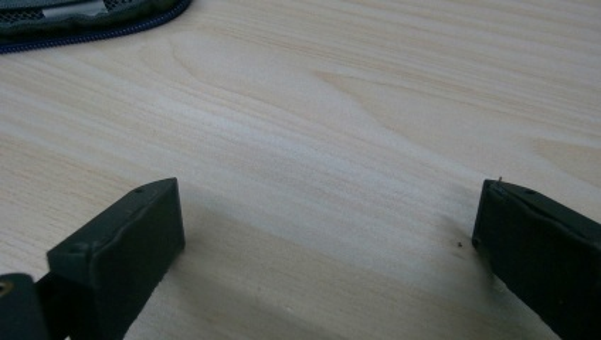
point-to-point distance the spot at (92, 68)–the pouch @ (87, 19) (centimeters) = 2.8
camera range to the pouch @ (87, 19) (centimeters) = 14.2
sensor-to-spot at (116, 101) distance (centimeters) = 12.6
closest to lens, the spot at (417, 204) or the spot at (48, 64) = spot at (417, 204)
